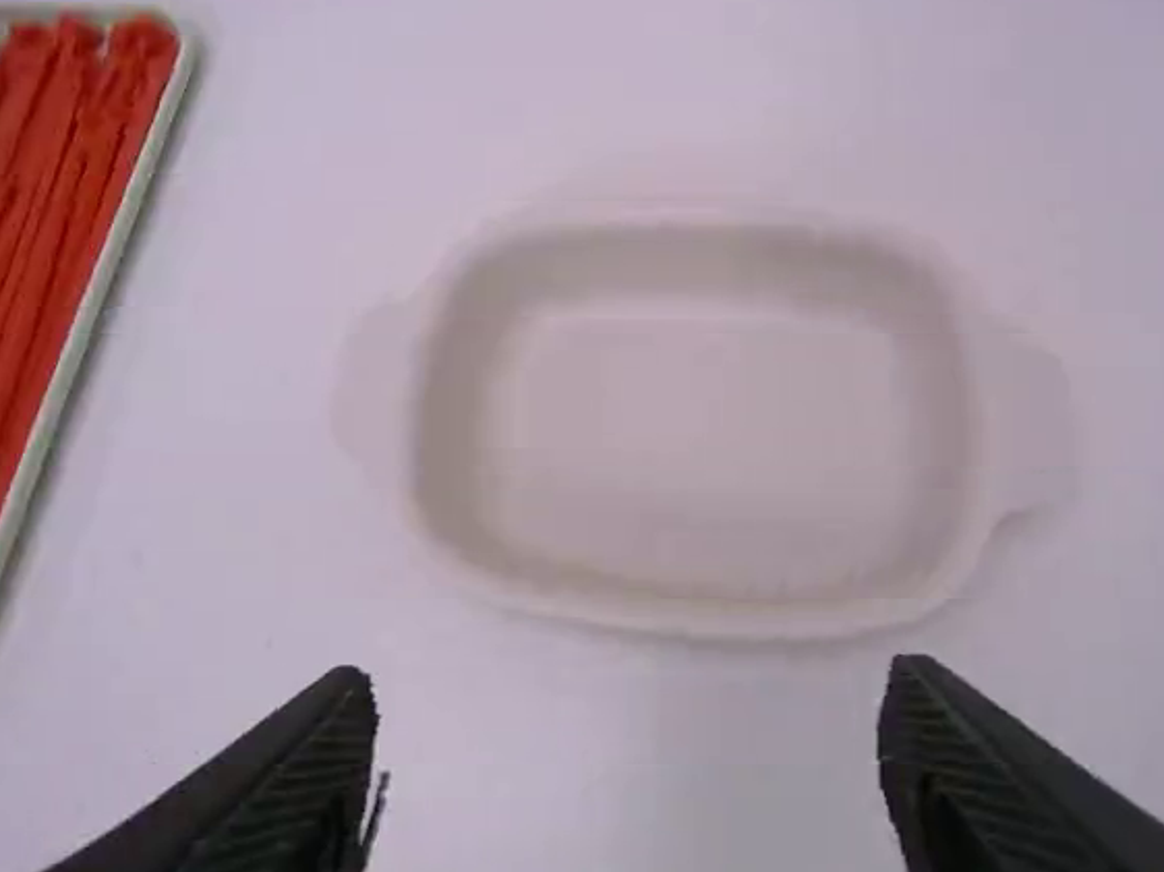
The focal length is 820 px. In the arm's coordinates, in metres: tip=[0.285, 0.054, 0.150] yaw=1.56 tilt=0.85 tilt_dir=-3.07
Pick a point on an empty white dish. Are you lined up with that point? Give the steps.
Empty white dish: at (696, 421)
Spot straight below the gripper: (690, 734)
Error right in the picture ≈ 0.006 m
Error up in the picture ≈ 0.109 m
Picture right, in the arm's axes = (cos(yaw), sin(yaw)) = (cos(1.56), sin(1.56)) = (0.011, 1.000)
Picture up, in the arm's axes = (-sin(yaw), cos(yaw)) = (-1.000, 0.011)
Move = error right · picture right + error up · picture up = 0.006 · (0.011, 1.000) + 0.109 · (-1.000, 0.011) = (-0.109, 0.007) m
Goal = tip + move = (0.285, 0.054) + (-0.109, 0.007) = (0.176, 0.061) m
Length of the move = √((-0.109)² + 0.007²) = 0.109 m
Lined up (within 0.02 m)? 0.109 ≥ 0.02, so no
